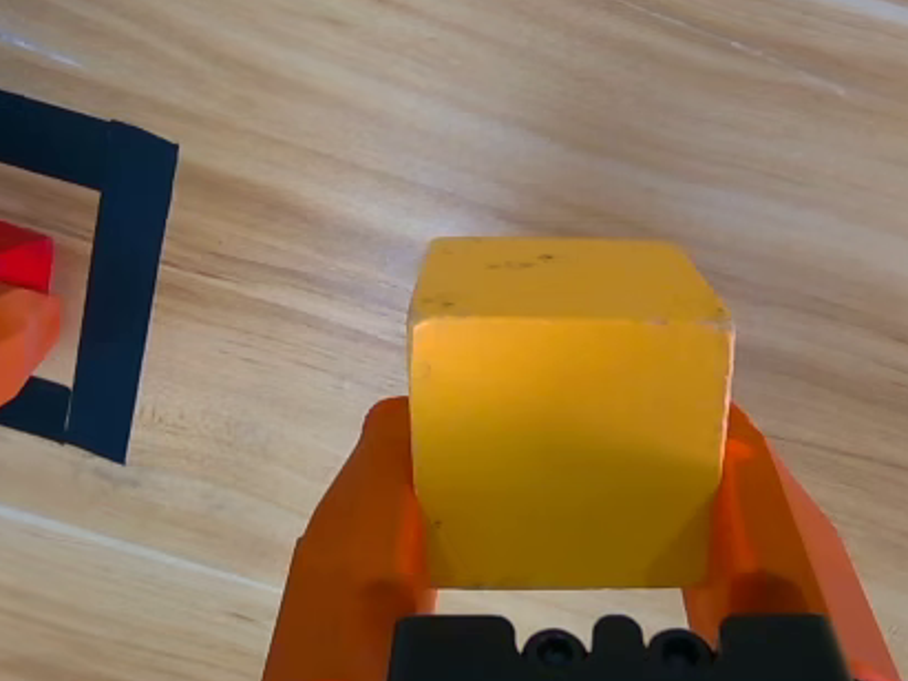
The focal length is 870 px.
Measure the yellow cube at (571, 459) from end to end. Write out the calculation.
True size ≈ 5.4 cm
Opposite edges: (571, 239), (571, 587)
Size in the image = 587 − 239 = 348 px
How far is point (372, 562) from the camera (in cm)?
10.5
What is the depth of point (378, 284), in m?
0.249
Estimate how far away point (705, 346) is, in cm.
11.3
